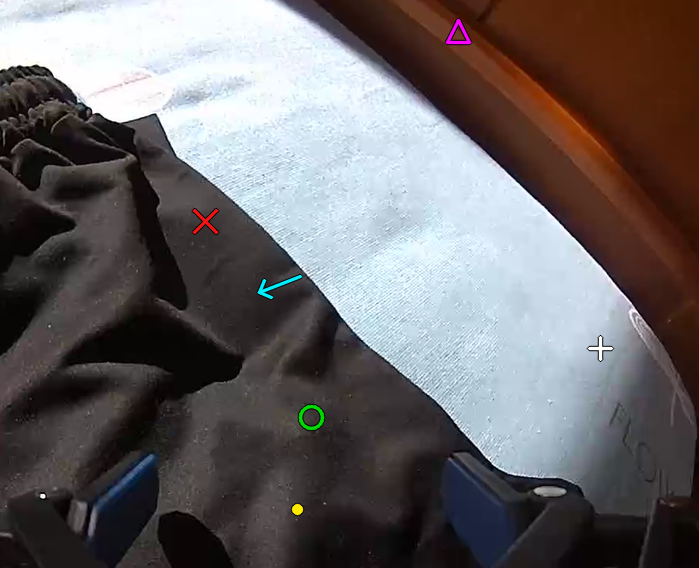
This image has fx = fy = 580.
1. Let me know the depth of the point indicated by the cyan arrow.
Around 22.6cm
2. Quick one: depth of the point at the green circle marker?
Around 20.1cm
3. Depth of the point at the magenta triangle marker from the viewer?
Around 44.0cm
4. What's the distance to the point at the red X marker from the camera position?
Around 23.6cm
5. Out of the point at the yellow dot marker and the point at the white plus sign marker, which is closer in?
The point at the yellow dot marker
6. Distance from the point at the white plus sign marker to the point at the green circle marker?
Around 25.8cm
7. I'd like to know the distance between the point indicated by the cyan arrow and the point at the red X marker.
Around 4.0cm
